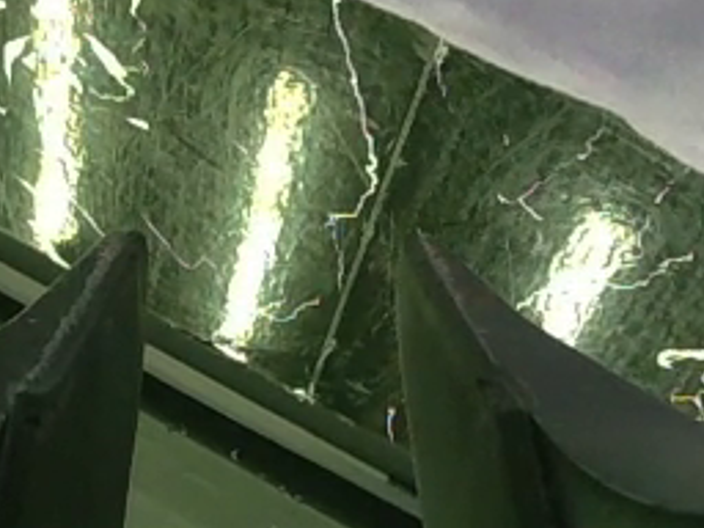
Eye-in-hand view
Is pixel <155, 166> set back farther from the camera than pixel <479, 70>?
yep

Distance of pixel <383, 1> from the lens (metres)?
0.191m

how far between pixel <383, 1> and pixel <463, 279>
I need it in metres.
0.081m

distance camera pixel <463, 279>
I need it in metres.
0.127m

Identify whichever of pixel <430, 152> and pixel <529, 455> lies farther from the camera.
pixel <430, 152>

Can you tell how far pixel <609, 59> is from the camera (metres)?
0.181m

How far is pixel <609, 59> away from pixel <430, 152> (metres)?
0.045m

